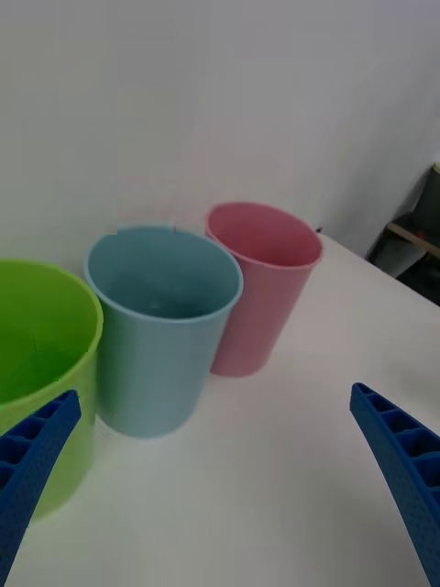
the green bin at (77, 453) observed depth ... 14 inches.
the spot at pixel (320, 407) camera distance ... 22 inches.
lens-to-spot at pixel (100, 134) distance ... 17 inches.
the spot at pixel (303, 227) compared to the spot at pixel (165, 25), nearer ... The spot at pixel (165, 25).
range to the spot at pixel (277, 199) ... 31 inches.
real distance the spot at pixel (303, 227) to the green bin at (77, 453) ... 16 inches.
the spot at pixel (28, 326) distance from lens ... 15 inches.
